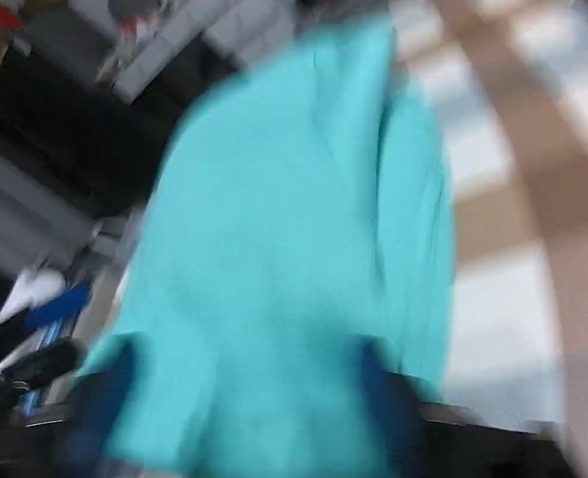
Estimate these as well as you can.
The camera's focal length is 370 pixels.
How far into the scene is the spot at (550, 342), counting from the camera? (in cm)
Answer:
12.8cm
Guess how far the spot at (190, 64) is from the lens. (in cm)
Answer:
172.7cm
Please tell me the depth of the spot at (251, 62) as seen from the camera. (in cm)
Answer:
136.3cm
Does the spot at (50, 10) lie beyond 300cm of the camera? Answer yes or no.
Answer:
No
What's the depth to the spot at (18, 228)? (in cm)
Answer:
238.3cm
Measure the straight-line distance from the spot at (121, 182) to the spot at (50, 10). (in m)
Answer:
1.142m
